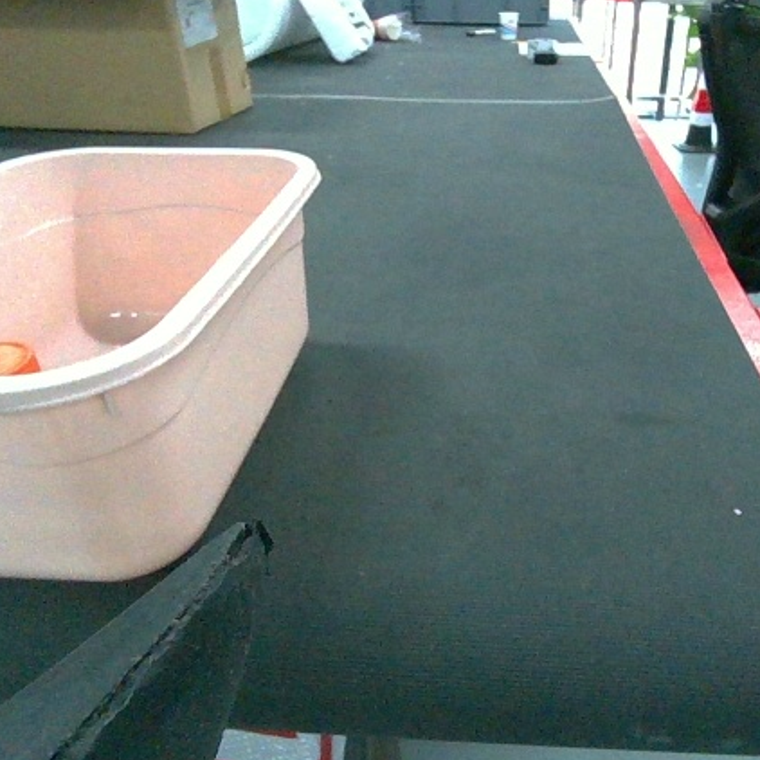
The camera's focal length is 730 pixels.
Along where the gripper points, the separation between its tips and the box at pixel (116, 458) is 178 mm.
To grasp the box at pixel (116, 458), the jaws have to slide left.
